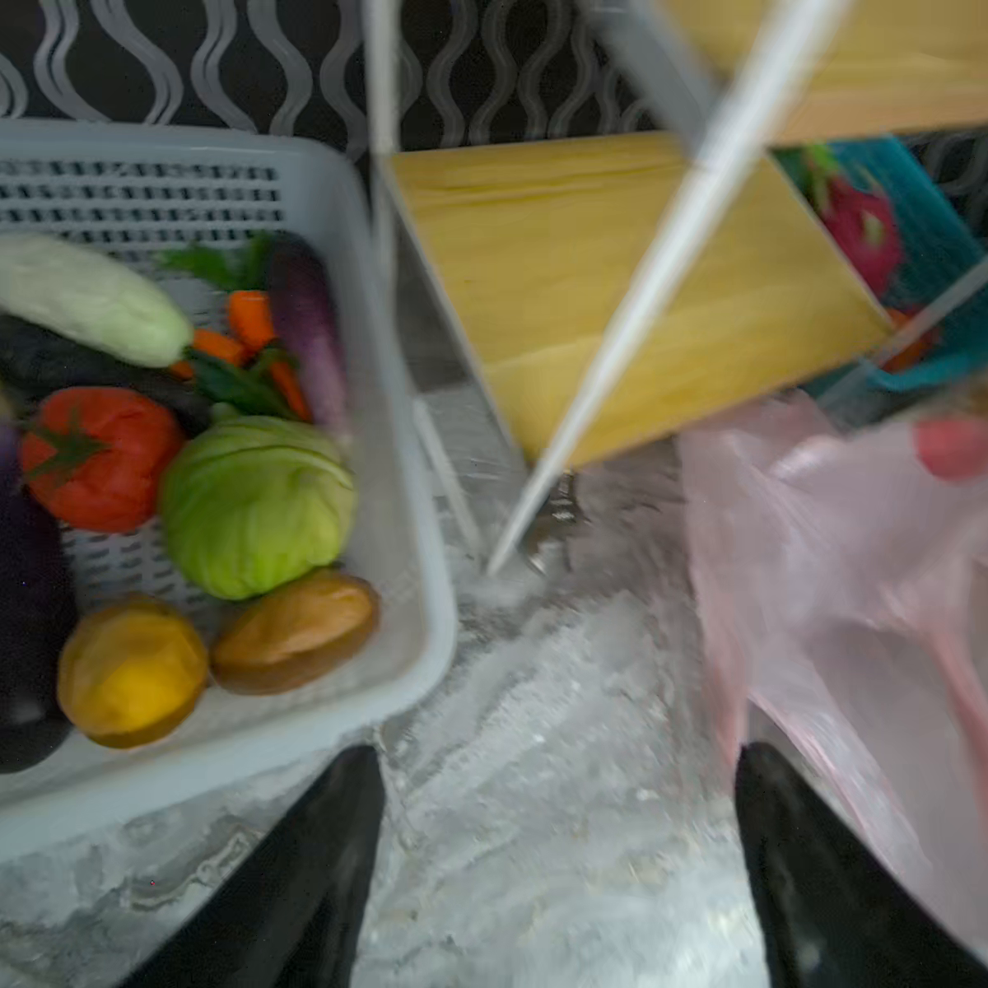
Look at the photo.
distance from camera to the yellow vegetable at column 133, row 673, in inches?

9.5 in.

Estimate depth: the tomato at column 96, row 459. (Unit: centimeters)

28.8 cm.

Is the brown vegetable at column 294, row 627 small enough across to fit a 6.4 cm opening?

Yep.

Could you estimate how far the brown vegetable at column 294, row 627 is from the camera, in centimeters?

28.7 cm.

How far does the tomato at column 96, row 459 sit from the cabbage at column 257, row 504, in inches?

3.5 in.

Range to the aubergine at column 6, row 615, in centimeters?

27.0 cm.

